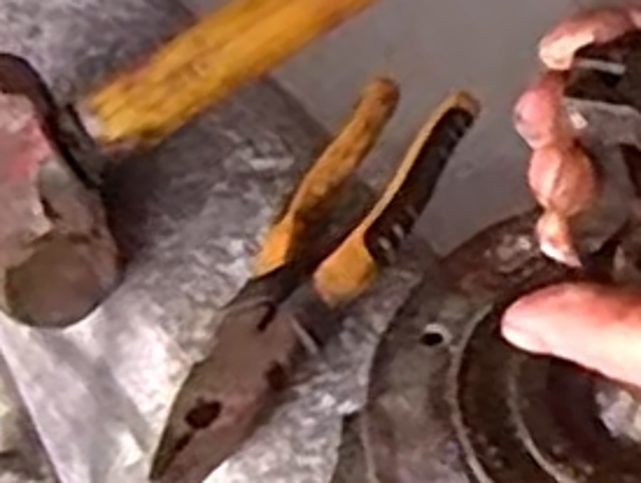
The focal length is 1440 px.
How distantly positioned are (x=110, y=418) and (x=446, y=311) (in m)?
0.204

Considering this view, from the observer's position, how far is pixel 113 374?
1.830 feet

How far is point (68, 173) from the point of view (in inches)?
20.92

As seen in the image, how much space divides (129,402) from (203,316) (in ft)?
0.173

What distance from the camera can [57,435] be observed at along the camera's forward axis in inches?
24.17

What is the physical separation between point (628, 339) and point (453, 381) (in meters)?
0.078

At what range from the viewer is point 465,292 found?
0.413 m

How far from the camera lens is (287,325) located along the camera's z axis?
0.496 meters

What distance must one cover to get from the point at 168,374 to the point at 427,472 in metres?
0.170

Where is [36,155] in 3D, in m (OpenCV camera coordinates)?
(-0.103, -0.031, 0.533)

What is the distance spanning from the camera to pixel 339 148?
1.800 feet

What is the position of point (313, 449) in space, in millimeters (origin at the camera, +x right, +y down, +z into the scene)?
(-2, 68, 471)

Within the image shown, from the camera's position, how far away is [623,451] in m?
0.365

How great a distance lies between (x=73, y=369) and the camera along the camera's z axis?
58.6 cm

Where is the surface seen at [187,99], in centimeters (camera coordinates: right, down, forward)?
(-5.0, -5.4, 54.7)

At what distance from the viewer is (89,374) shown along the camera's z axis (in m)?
0.575
